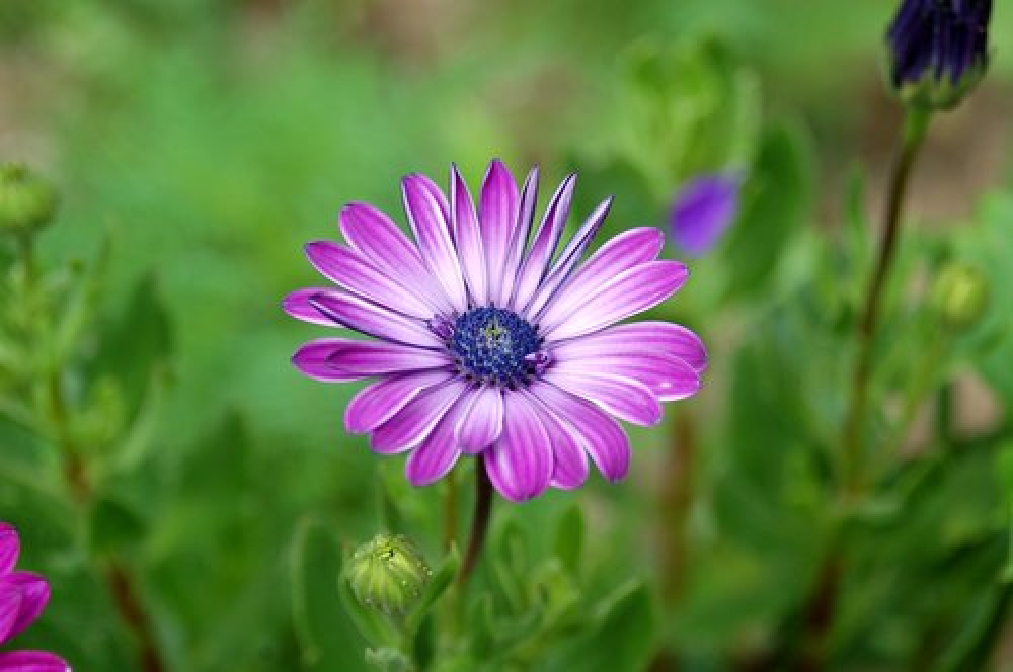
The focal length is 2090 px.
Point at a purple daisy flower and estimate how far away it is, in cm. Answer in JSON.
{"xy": [499, 334], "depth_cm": 30.3}
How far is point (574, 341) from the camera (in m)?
0.303
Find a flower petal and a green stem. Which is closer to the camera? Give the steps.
Flower petal: at (363, 359), depth ≈ 28.5 cm
Green stem: at (874, 304), depth ≈ 35.4 cm
Compare the depths: 28.5 < 35.4
Closer to the camera: flower petal
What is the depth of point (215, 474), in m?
0.405
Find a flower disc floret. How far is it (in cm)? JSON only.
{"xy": [493, 347], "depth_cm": 30.2}
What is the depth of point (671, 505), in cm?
47.1
